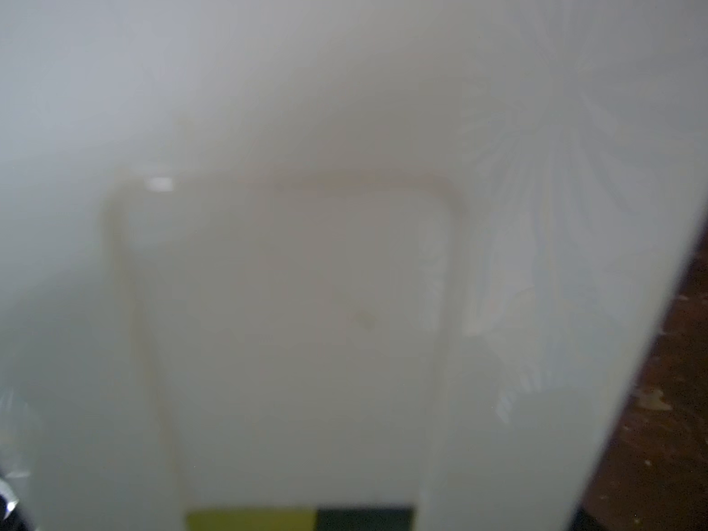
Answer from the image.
please estimate depth for the point at (681, 307)
Use cm. Number only.
11.2

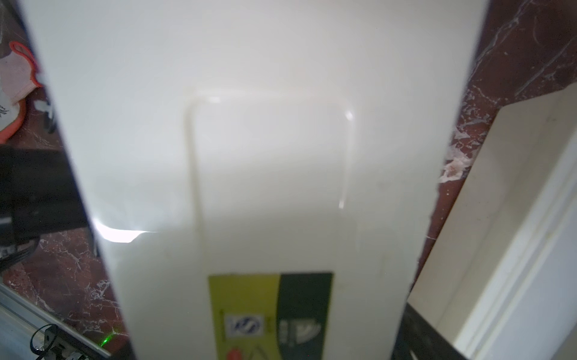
please estimate depth for the point at (430, 226)
Use cm. Number only.
20.2

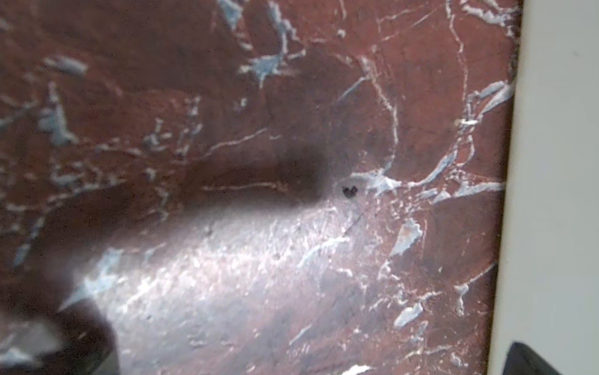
please estimate depth for the point at (404, 10)
Use cm. Number only.
10.5

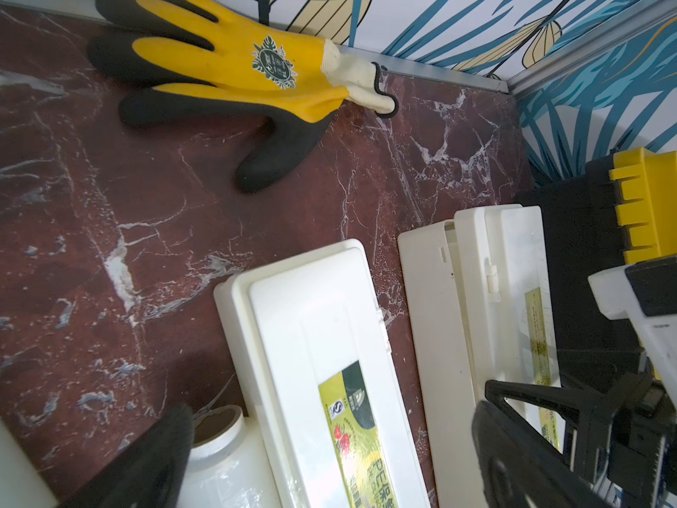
please estimate depth for the point at (453, 144)
Use cm. Number only.
41.1

